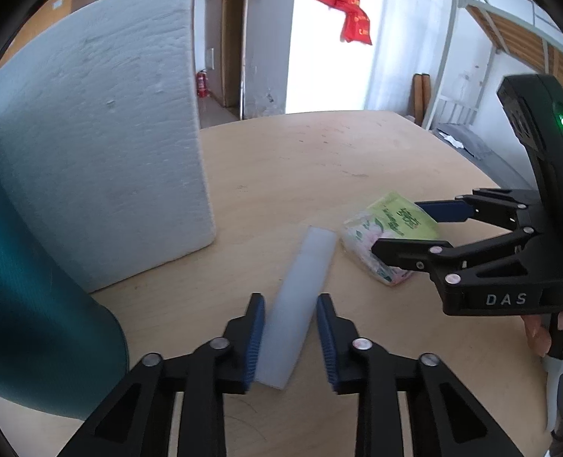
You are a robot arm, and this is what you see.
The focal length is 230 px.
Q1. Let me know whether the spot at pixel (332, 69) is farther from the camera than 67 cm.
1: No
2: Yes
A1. 2

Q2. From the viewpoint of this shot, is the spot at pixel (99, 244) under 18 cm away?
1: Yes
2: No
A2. 1

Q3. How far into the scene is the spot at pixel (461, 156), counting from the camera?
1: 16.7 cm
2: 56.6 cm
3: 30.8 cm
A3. 3

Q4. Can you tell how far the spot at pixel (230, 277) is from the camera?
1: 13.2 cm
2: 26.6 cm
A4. 1

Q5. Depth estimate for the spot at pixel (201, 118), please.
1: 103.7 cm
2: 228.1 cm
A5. 2

